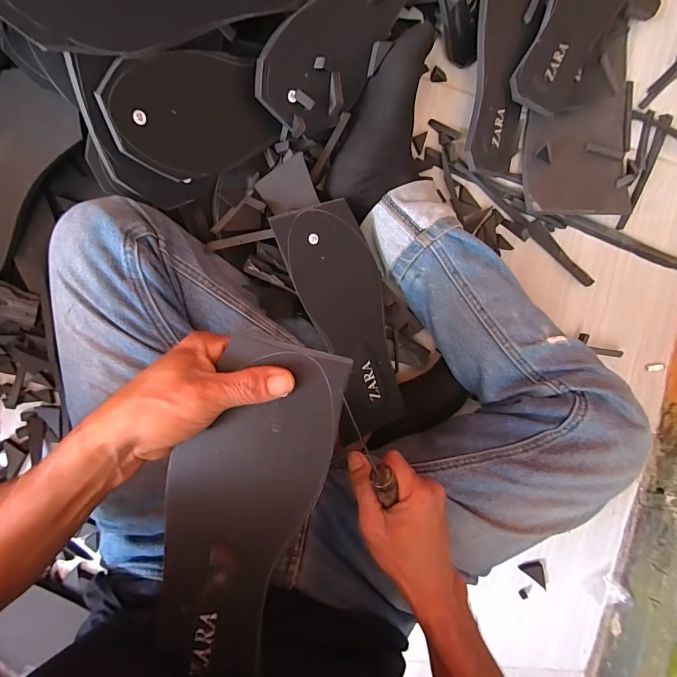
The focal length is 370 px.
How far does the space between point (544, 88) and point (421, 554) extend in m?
0.536

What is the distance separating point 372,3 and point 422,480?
1.548 feet

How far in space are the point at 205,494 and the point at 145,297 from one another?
0.565 feet

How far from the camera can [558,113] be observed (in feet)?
1.550

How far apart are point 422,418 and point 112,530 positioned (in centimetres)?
35.7

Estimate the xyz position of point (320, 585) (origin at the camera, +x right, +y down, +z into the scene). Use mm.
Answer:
(-18, 220, 348)

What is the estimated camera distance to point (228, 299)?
14.44 inches

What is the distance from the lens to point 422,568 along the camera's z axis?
11.89 inches

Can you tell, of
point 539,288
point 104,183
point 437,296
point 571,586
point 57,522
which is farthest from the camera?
point 571,586

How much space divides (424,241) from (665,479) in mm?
540

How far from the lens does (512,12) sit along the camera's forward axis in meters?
0.429

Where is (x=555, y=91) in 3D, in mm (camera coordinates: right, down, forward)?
(271, -311, 457)

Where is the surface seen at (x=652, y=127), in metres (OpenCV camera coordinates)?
(0.441, -0.300, 0.524)

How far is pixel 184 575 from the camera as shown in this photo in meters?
0.259

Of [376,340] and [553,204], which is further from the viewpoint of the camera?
[553,204]

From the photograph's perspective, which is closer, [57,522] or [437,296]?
[57,522]

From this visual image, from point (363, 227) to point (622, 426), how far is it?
1.071 feet

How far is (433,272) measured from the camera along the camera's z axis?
41.4 cm

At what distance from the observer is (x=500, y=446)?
1.283 feet

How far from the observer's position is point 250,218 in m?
0.400

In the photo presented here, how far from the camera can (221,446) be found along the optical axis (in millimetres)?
253

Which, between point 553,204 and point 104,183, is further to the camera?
point 553,204

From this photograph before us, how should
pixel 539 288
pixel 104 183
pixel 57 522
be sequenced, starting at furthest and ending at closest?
pixel 539 288
pixel 104 183
pixel 57 522
